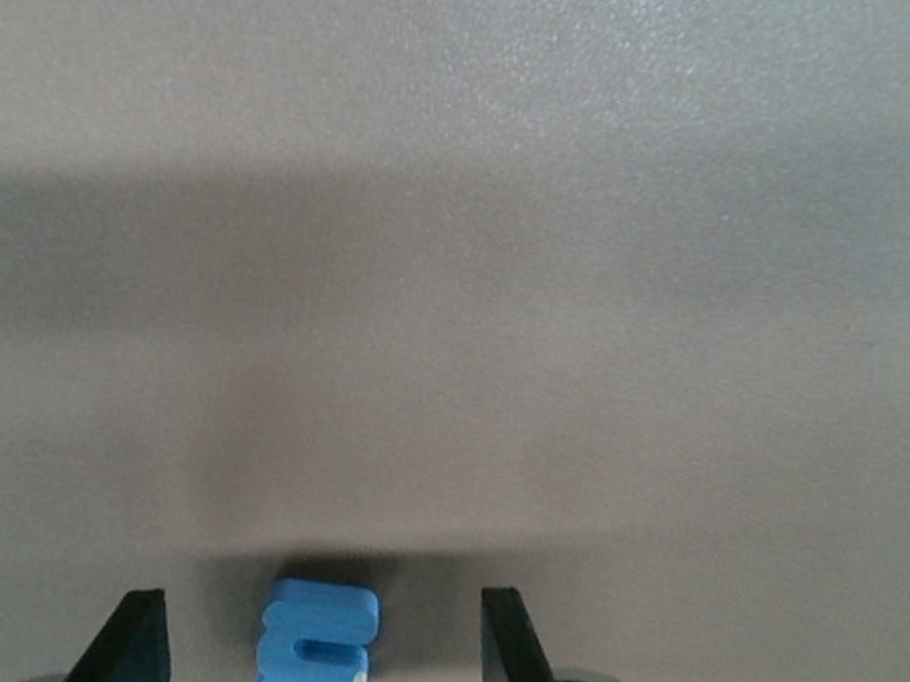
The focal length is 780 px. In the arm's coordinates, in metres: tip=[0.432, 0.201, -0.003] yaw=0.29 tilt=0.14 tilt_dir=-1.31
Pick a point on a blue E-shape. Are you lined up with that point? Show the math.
Blue E-shape: at (313, 664)
Where the gripper would land: (322, 622)
Error right in the image ≈ -0.001 m
Error up in the image ≈ -0.004 m
Image right, in the arm's axes = (cos(yaw), sin(yaw)) = (cos(0.29), sin(0.29)) = (0.958, 0.286)
Image up, in the arm's axes = (-sin(yaw), cos(yaw)) = (-0.286, 0.958)
Move = error right * image right + error up * image up = -0.001 * (0.958, 0.286) + (-0.004) * (-0.286, 0.958) = (0.000, -0.004) m
Goal = tip + move = (0.432, 0.201) + (0.000, -0.004) = (0.432, 0.197) m
Distance to move = sqrt(0.000^2 + (-0.004)^2) = 0.004 m
Lined up (within 0.02 m)? 0.004 < 0.02, so yes
